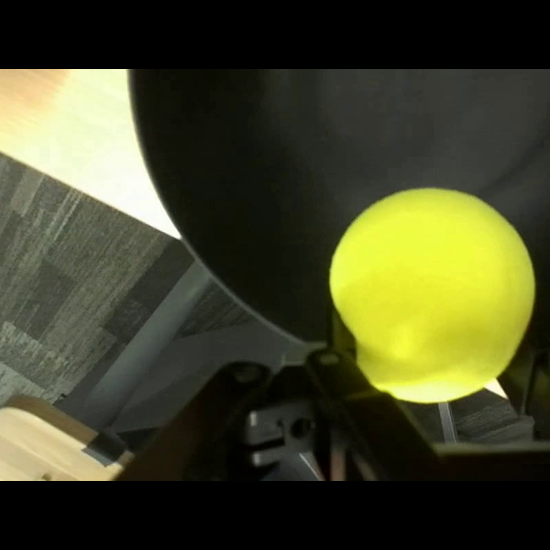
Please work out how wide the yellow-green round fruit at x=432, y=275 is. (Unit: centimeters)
About 5.6 cm
